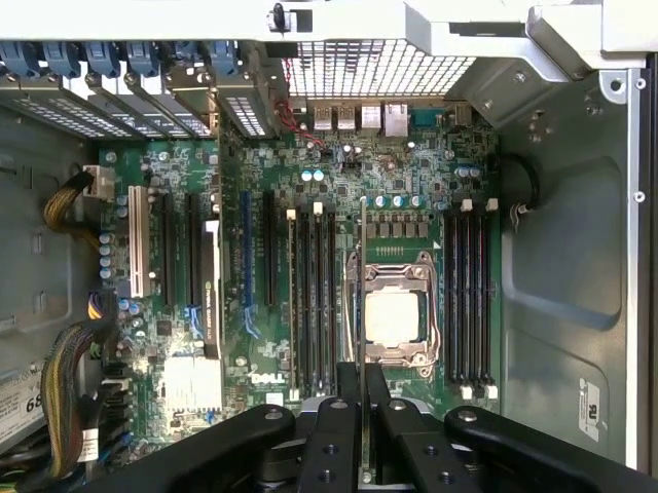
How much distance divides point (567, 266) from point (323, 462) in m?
0.220

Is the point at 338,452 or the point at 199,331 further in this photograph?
the point at 199,331

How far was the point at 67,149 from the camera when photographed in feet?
0.959

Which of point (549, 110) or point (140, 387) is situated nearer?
point (549, 110)

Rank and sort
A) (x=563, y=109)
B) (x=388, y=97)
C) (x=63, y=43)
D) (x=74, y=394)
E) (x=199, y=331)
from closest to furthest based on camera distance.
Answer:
1. (x=63, y=43)
2. (x=563, y=109)
3. (x=74, y=394)
4. (x=388, y=97)
5. (x=199, y=331)

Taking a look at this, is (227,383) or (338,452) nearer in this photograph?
(338,452)

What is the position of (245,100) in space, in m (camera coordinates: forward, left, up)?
(0.232, 0.048, 0.087)

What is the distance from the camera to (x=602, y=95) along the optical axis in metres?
0.181

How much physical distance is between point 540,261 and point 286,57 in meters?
0.210

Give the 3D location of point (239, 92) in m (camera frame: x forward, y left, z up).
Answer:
(0.222, 0.049, 0.087)

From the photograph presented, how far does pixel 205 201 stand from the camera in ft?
1.058

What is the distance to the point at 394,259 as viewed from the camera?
1.071 feet

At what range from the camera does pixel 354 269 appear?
0.325 metres

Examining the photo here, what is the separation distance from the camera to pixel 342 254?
0.324m

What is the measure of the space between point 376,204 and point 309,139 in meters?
0.075

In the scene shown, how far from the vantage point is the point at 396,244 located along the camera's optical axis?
32.6 cm

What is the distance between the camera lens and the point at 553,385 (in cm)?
25.5

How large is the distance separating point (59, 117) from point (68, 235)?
8.4cm

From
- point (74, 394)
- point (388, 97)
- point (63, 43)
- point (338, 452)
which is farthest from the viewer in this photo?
point (388, 97)

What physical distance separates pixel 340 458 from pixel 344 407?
2.9cm

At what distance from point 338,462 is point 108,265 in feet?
0.969

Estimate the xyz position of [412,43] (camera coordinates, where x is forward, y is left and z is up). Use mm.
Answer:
(178, -37, 92)

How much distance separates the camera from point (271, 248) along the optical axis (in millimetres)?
322
